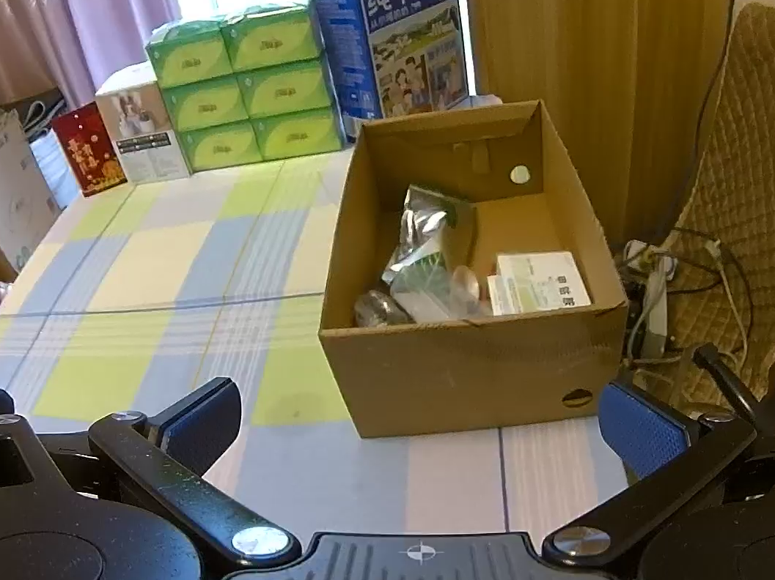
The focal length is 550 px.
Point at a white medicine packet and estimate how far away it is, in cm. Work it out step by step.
Location: (529, 282)
Edge pixels: (488, 286), (580, 276)
Size in pixels = sqrt((580 - 488)^2 + (286 - 276)^2) = 93 px
Actual size: about 8.4 cm
Distance from the camera = focal length * actual size / size in pixels = 550 * 8.4 / 93 = 49.7 cm
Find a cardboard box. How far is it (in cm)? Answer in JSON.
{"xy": [493, 371], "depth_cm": 38.7}
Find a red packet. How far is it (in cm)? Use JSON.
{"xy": [81, 129], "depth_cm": 80.3}
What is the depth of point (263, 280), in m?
0.639
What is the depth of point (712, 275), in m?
0.914
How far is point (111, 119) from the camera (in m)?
0.801
